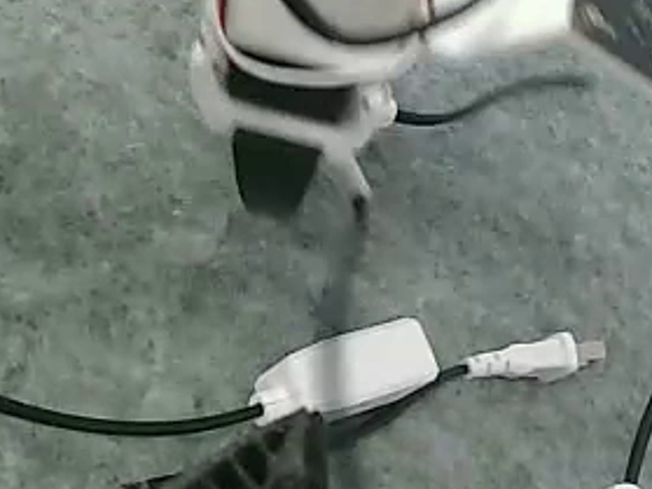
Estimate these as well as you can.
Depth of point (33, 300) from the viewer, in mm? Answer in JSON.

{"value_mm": 303}

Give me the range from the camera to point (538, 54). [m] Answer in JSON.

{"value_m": 0.47}

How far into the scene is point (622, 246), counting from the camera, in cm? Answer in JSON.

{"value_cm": 43}

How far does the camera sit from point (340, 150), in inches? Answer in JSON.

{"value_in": 11}

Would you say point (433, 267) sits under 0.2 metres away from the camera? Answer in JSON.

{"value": false}

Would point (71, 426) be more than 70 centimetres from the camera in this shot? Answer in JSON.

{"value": false}

